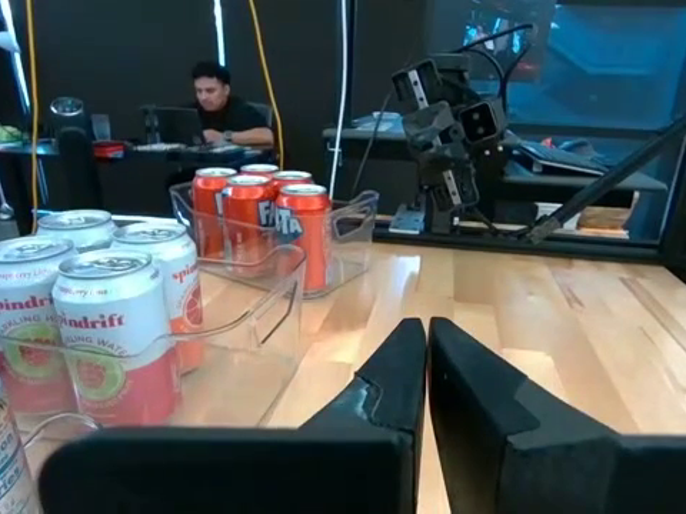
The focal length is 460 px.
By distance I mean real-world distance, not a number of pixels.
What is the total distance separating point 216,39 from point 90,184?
4.222 ft

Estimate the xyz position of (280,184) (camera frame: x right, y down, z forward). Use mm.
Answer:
(-79, -92, 602)

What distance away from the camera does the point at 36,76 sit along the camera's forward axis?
3.15 metres

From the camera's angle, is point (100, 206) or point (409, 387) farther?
point (100, 206)

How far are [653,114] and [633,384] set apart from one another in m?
3.30

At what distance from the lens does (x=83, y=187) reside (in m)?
2.13

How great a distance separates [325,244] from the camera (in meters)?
0.55

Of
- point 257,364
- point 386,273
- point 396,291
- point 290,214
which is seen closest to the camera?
point 257,364

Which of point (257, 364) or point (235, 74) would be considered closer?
point (257, 364)

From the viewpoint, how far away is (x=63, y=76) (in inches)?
122.72

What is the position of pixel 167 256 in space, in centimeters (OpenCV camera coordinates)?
(-13.4, 0.0, 36.4)

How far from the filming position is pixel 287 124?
115.47 inches

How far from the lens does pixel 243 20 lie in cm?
279.6

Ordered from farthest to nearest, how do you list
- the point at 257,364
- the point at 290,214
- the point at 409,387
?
the point at 290,214 → the point at 257,364 → the point at 409,387

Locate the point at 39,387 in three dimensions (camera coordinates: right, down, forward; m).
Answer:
(-0.215, 0.093, 0.340)

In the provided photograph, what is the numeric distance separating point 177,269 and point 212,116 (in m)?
2.72

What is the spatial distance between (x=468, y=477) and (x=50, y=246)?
0.36 metres

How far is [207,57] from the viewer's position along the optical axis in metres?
2.91

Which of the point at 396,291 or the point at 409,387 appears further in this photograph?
the point at 396,291

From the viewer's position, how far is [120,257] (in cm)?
32.5

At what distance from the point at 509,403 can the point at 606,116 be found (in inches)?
140.12

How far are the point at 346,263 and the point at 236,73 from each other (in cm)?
262.1

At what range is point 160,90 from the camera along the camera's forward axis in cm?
303.5
